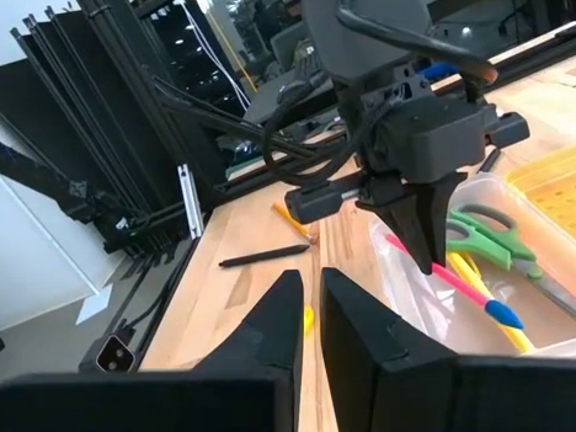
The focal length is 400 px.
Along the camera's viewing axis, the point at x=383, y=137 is 26.3 cm out.
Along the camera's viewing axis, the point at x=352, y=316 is 7.5 cm out.
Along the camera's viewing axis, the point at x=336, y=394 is 8.3 cm out.
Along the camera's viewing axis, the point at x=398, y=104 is 27.0 cm out.
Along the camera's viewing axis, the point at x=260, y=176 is 81.6 cm out.
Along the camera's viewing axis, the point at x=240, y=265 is 55.7 cm out.
